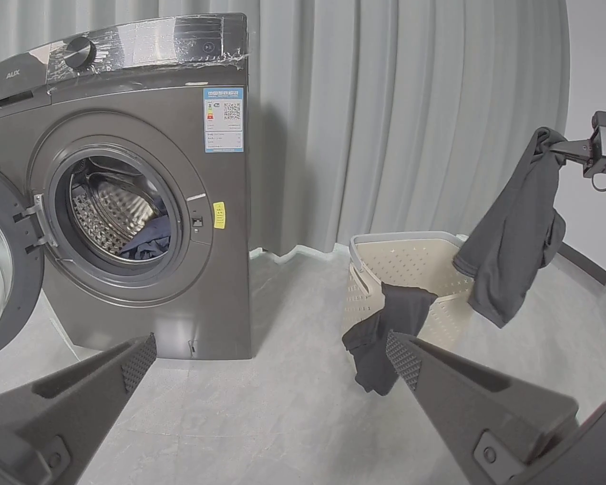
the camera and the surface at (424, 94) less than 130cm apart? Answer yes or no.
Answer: Yes.
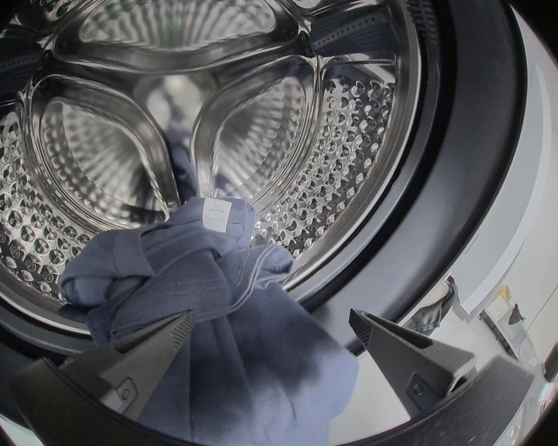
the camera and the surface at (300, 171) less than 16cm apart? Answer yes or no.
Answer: No.
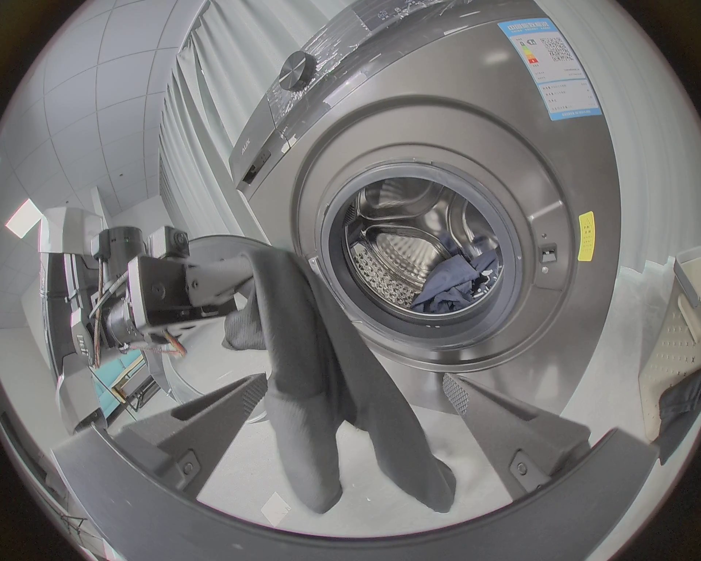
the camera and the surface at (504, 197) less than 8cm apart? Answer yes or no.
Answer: No.
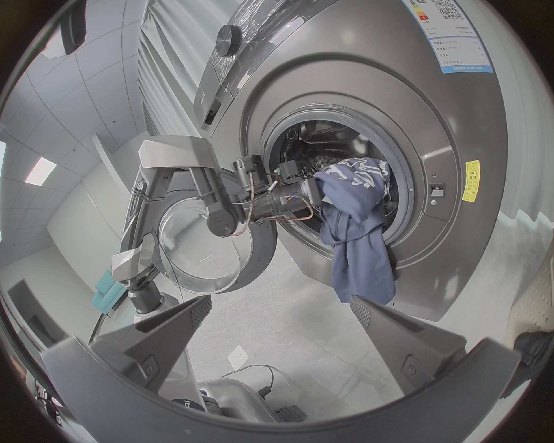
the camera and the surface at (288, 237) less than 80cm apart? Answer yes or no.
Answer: Yes.
